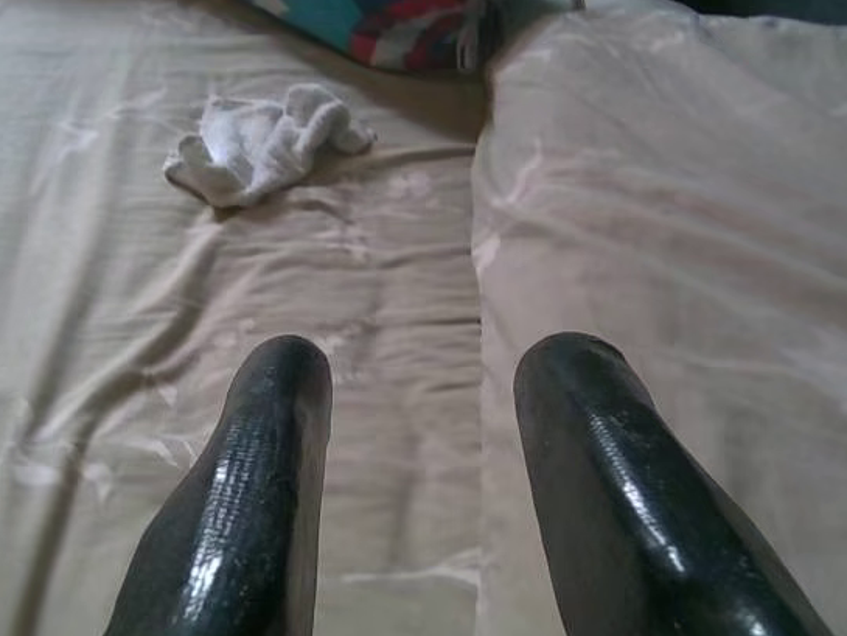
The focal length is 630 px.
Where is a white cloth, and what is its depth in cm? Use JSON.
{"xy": [254, 148], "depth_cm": 60.0}
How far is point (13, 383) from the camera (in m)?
0.438
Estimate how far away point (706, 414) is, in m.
0.293
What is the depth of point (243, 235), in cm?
55.1
